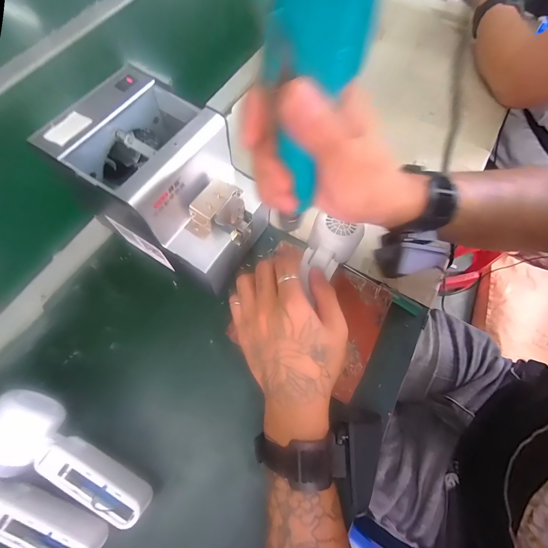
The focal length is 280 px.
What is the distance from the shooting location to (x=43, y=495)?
0.814 feet

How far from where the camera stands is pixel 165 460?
0.936 feet

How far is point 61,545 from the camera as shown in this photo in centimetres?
22.5

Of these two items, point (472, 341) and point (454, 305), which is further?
point (454, 305)

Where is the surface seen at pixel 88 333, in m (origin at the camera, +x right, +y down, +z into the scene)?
(-0.215, 0.069, 0.322)

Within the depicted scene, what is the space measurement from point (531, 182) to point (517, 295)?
1014 mm

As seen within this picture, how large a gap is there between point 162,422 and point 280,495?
0.15 metres

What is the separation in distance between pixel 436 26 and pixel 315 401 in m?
0.75

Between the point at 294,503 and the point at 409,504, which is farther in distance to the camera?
the point at 409,504

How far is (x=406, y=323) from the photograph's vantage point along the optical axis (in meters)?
0.34

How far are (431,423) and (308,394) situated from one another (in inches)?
10.33

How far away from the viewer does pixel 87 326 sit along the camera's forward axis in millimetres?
325

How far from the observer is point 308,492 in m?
0.21

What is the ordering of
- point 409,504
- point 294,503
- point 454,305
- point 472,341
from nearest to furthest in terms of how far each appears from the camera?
point 294,503
point 409,504
point 472,341
point 454,305

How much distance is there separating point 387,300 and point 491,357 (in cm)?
25.5

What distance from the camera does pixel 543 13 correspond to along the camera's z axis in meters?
0.57

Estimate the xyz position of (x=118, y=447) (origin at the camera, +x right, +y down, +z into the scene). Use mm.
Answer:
(-154, 172, 276)

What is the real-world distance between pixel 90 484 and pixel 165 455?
0.218 ft

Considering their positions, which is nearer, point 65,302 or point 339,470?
point 339,470

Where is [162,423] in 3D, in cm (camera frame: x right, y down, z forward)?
(-11.8, 15.9, 29.6)

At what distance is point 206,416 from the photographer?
310 millimetres

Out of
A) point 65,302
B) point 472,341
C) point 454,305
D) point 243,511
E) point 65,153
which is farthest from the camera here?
point 454,305

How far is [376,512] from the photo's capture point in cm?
40.8
